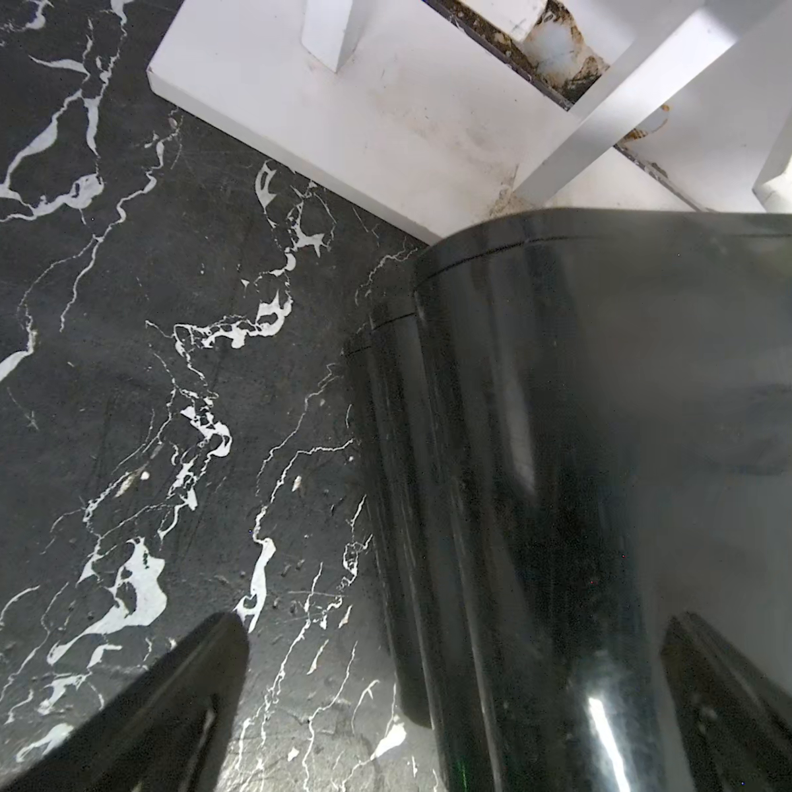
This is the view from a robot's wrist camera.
required gripper move to reach the black chest at [660, 412] (metres; use signs: + is left and down and forward): [-0.058, -0.025, 0.047]
